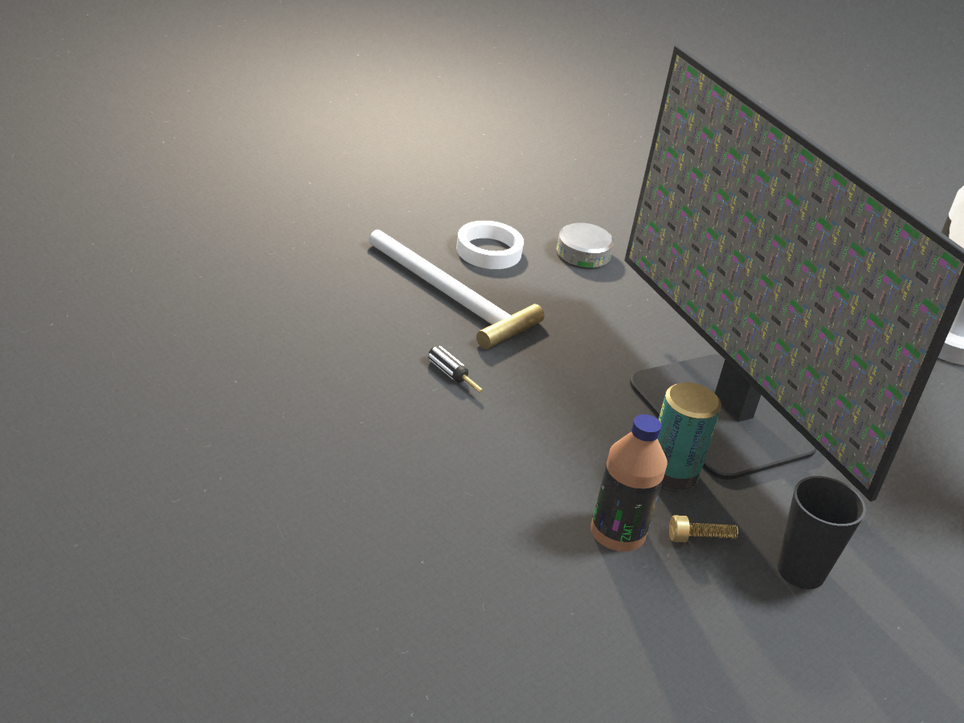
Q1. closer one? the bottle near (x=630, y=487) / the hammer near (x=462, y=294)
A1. The bottle is the nearer one.

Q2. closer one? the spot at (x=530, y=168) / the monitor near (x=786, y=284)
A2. The monitor near (x=786, y=284) is the nearer one.

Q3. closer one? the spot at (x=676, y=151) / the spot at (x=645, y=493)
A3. The spot at (x=645, y=493) is the nearer one.

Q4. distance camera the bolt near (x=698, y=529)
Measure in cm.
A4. It's about 141 cm away.

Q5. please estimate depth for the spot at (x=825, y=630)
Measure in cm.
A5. 133 cm from the camera.

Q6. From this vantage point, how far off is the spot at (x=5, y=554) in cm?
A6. Its depth is about 127 cm.

